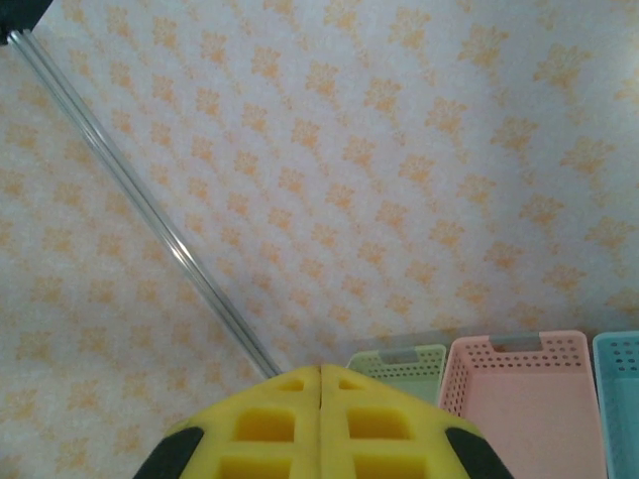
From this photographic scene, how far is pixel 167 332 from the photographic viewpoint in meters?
0.855

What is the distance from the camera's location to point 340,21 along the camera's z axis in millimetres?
531

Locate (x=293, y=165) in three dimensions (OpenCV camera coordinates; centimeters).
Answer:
(-4.6, -12.9, 69.0)

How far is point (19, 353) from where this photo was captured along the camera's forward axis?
0.643 meters

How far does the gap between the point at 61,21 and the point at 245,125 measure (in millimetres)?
405

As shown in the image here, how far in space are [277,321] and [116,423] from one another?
1.239 feet

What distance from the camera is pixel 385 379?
0.823m

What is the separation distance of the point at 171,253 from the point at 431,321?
0.587m

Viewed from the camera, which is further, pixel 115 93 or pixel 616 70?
pixel 115 93

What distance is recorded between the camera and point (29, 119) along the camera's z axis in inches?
29.02

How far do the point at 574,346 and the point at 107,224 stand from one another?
87.7 cm

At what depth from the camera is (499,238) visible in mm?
612

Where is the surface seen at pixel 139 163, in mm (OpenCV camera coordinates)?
(-382, -161, 837)

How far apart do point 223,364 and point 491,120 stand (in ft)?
2.552

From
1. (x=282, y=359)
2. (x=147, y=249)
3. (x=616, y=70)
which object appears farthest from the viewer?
(x=282, y=359)

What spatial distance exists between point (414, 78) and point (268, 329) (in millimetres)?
678

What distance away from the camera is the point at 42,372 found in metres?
0.661

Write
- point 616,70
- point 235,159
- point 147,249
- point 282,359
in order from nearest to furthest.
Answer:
point 616,70 < point 235,159 < point 147,249 < point 282,359

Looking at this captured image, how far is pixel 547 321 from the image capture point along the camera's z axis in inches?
25.86

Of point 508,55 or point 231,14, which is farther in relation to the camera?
point 231,14

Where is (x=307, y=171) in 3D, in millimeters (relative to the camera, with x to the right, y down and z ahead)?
(-21, -117, 685)

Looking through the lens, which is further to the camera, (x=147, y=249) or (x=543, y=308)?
(x=147, y=249)

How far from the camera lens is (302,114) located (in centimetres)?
62.9
